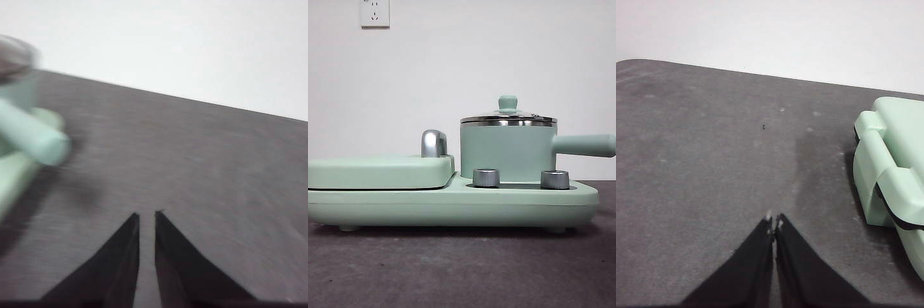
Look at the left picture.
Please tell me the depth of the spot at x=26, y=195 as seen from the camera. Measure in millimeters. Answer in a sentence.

The spot at x=26, y=195 lies at roughly 337 mm from the camera.

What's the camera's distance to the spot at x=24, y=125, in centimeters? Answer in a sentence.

Looking through the camera, the spot at x=24, y=125 is about 24.0 cm away.

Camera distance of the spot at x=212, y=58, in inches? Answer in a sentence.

The estimated depth of the spot at x=212, y=58 from the camera is 26.3 in.

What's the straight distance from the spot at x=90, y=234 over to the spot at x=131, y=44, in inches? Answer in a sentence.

The estimated distance from the spot at x=131, y=44 to the spot at x=90, y=234 is 19.6 in.

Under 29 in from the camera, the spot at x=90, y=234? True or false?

True.

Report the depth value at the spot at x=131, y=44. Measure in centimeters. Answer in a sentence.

The spot at x=131, y=44 lies at roughly 66.9 cm from the camera.

